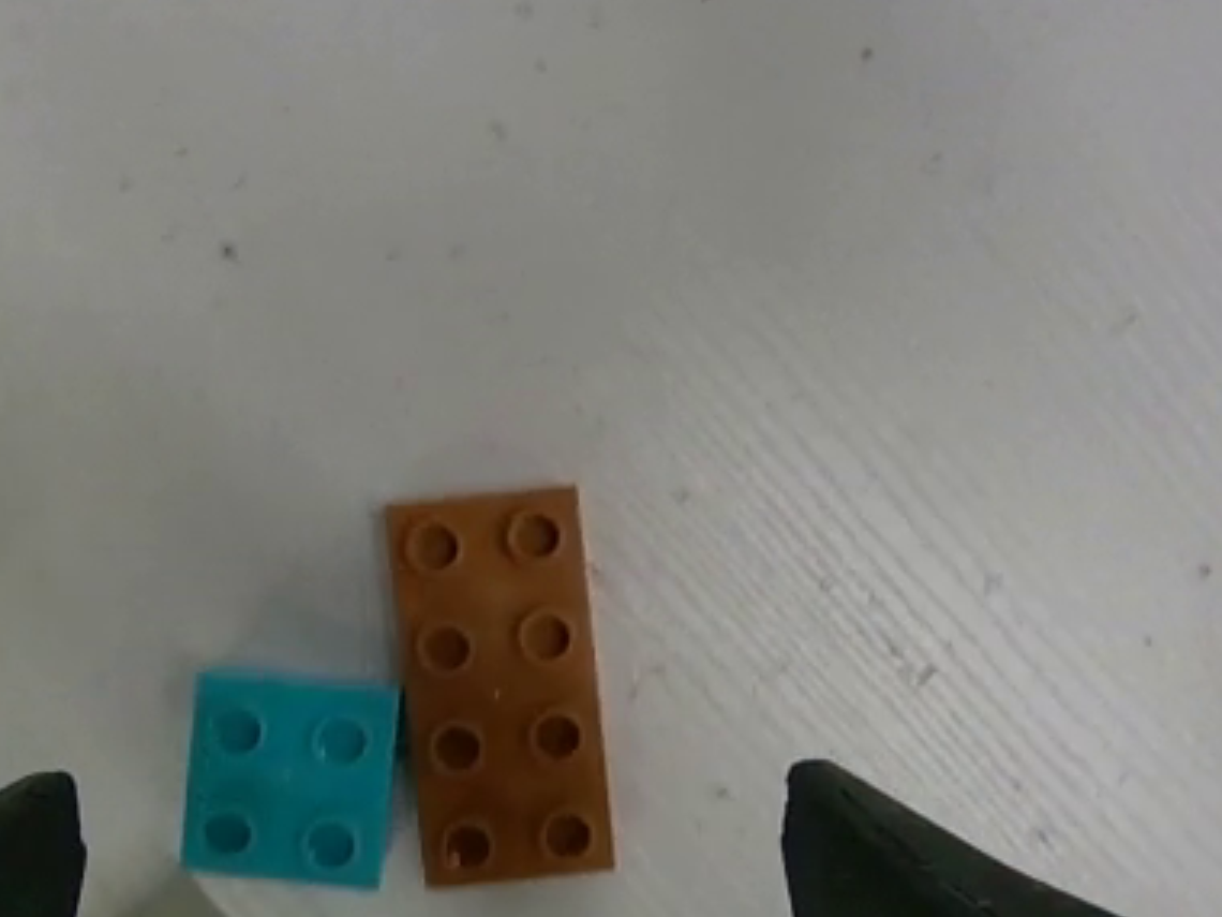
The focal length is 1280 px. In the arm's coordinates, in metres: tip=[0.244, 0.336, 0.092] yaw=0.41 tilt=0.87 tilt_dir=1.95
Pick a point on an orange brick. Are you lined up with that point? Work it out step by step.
Orange brick: at (487, 571)
Going straight down, the gripper lands at: (433, 750)
Gap right in the picture ≈ 0.008 m
Gap up in the picture ≈ 0.028 m
Picture right, in the arm's axes = (cos(yaw), sin(yaw)) = (cos(0.41), sin(0.41)) = (0.917, 0.399)
Picture up, in the arm's axes = (-sin(yaw), cos(yaw)) = (-0.399, 0.917)
Move = gap right × picture right + gap up × picture up = 0.008 × (0.917, 0.399) + 0.028 × (-0.399, 0.917) = (-0.004, 0.029) m
Goal = tip + move = (0.244, 0.336) + (-0.004, 0.029) = (0.240, 0.365) m
Length of the move = √((-0.004)² + 0.029²) = 0.029 m
Lined up (within 0.02 m)? 0.029 ≥ 0.02, so no
